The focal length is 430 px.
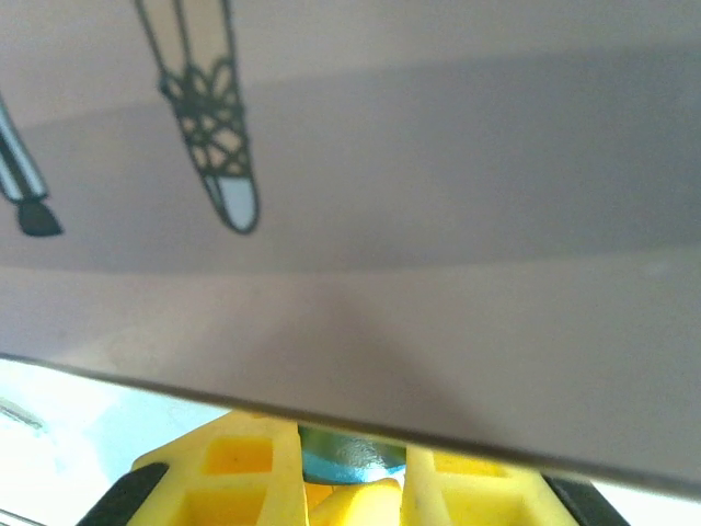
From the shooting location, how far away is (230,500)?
0.219ft

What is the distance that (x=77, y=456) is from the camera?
0.979ft

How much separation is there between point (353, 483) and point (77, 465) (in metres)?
0.30

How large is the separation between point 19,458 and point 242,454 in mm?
356

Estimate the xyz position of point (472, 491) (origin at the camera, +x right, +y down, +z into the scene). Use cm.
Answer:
(1.9, 3.4, 6.4)

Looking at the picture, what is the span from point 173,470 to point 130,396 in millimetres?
185

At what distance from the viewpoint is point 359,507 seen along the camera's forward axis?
3.45 inches

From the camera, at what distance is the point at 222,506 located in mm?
66

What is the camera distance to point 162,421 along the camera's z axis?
8.89 inches

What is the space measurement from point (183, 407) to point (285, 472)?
6.39 inches

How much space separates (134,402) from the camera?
0.23m

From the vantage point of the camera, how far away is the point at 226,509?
66mm

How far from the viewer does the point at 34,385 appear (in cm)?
27.4

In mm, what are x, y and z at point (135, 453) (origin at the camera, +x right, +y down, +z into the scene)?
(-129, 115, 258)

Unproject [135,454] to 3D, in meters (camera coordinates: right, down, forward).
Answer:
(-0.129, 0.116, 0.258)

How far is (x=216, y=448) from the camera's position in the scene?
0.07 meters
